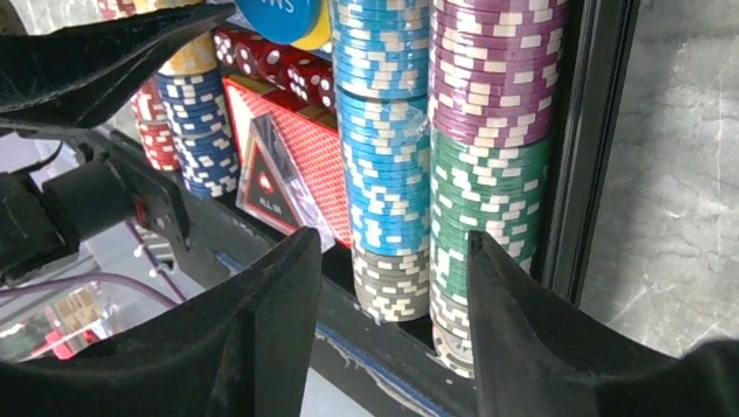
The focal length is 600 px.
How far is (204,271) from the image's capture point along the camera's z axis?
1.774 feet

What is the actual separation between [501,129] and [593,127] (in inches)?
1.03

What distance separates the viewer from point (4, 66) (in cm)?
16.4

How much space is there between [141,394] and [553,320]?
0.056 metres

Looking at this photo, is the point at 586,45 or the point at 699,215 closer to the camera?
the point at 586,45

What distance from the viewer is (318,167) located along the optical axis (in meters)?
0.275

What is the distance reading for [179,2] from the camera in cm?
27.7

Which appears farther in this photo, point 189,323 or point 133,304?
point 133,304

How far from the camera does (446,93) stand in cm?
16.7

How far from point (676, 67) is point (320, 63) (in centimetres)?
13.7

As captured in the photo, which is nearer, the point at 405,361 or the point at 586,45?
the point at 586,45

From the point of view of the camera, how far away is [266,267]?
0.115 meters

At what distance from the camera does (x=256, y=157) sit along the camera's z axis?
11.62 inches

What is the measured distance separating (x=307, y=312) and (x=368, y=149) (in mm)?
91

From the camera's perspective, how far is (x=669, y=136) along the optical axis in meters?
0.175

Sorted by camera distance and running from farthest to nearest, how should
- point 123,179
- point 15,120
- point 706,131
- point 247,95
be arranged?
point 123,179, point 247,95, point 15,120, point 706,131

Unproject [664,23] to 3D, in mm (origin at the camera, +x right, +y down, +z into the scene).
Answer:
(84, -53, 159)

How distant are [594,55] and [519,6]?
2.3cm

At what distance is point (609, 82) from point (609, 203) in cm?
5.8

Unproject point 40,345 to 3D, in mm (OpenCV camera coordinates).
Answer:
(-448, 185, 859)

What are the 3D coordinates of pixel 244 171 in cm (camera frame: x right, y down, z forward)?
(-6.4, -1.9, 31.1)

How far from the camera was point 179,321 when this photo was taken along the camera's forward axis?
89 mm

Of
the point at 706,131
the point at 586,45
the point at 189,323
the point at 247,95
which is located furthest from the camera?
the point at 247,95
